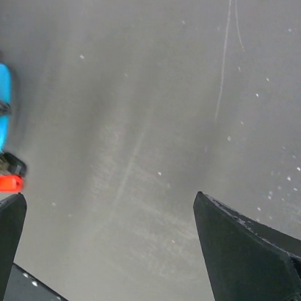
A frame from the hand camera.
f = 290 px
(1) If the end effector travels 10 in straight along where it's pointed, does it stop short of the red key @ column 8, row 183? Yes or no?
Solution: No.
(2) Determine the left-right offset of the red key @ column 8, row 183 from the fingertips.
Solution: Left: 13.8 cm.
